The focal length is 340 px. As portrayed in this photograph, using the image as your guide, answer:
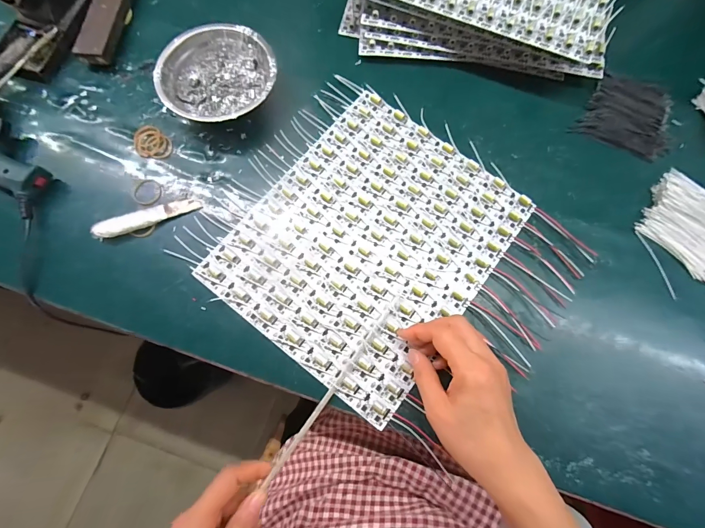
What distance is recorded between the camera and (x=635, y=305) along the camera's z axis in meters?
0.342

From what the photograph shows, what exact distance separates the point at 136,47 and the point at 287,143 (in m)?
0.242

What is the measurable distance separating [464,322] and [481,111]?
0.268m

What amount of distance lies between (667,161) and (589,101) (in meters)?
0.116

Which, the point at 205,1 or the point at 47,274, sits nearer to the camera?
the point at 47,274

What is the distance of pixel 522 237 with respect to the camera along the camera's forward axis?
1.187 ft

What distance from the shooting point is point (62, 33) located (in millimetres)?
417

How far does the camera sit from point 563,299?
1.101 feet

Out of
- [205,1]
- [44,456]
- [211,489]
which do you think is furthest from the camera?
[44,456]

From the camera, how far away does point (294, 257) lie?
35.4 centimetres

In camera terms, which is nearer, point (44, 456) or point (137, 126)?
point (137, 126)

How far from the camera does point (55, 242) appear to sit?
363 mm

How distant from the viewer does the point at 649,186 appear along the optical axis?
377mm

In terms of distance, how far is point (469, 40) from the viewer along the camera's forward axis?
15.53 inches

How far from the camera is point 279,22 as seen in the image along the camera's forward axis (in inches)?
17.36

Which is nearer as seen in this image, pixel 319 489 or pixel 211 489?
pixel 211 489

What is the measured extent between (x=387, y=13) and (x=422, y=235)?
0.271m

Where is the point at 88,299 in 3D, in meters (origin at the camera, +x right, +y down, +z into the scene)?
(-0.266, 0.036, 0.353)

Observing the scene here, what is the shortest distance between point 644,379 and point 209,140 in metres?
0.522

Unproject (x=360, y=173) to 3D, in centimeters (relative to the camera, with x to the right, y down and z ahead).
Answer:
(1.0, -10.2, 37.8)

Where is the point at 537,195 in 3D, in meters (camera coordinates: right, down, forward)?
(0.212, -0.079, 0.376)

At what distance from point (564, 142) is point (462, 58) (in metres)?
0.162

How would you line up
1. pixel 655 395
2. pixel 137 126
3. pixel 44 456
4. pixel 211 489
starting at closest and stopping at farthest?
pixel 211 489 < pixel 655 395 < pixel 137 126 < pixel 44 456
